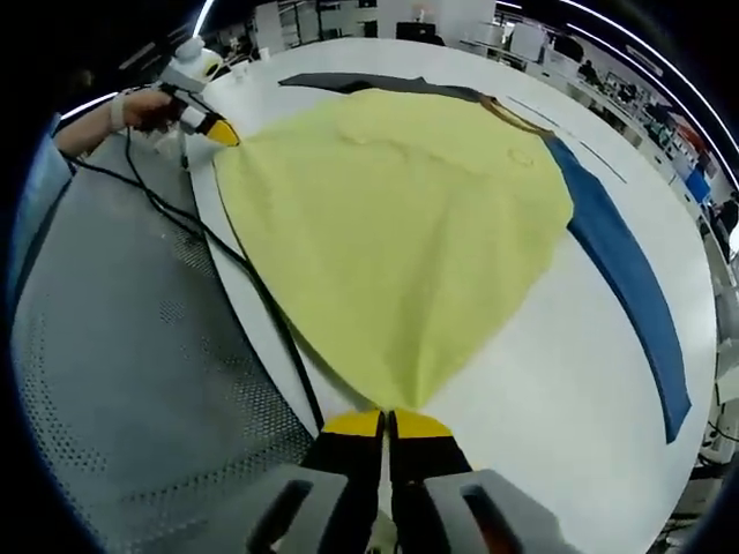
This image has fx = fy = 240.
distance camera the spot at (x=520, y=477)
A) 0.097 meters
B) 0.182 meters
A
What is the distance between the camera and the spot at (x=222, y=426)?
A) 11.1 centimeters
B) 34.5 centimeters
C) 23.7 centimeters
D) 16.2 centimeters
A
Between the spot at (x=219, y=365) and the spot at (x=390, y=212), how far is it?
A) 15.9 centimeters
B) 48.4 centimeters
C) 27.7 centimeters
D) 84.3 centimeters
A
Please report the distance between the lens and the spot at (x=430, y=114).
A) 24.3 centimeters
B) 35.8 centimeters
A
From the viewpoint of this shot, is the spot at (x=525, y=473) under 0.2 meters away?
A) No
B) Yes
B
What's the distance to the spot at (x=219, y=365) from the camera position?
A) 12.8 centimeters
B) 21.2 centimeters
A
